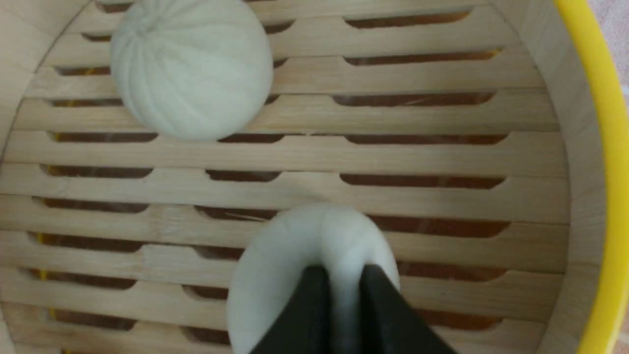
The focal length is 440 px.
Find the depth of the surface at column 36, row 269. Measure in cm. The camera is 18.1 centimeters from the surface at column 36, row 269.
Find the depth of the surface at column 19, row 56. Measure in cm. The camera is 18.6 centimeters from the surface at column 19, row 56.
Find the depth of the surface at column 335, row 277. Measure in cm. The camera is 11.0 centimeters from the surface at column 335, row 277.
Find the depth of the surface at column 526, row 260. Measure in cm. The camera is 13.3 centimeters from the surface at column 526, row 260.
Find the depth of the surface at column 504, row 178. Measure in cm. The camera is 14.1 centimeters from the surface at column 504, row 178.
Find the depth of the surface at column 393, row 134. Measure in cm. The camera is 15.2 centimeters from the surface at column 393, row 134.
